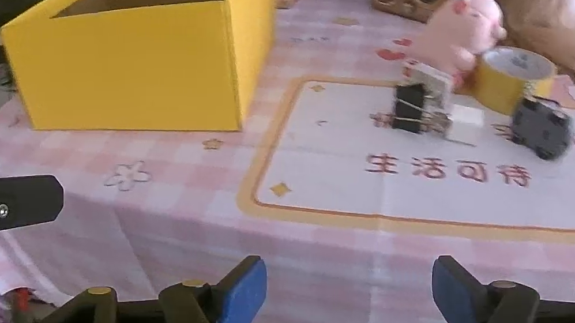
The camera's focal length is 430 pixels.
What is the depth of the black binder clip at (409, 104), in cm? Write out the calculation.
Real span ≈ 4.3 cm
Edge pixels: (406, 131), (413, 83)
Span in pixels = √((413 − 406)² + (131 − 83)²) = 49 px
Depth = focal length × real span ÷ span in pixels = 430 × 4.3 ÷ 49 = 37.7 cm
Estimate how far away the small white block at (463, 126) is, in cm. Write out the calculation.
Real span ≈ 3.2 cm
Edge pixels: (461, 143), (467, 106)
Span in pixels = √((467 − 461)² + (143 − 106)²) = 37 px
Depth = focal length × real span ÷ span in pixels = 430 × 3.2 ÷ 37 = 37.2 cm
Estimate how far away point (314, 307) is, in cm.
30.9
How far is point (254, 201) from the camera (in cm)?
29.7
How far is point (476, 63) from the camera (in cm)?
41.3
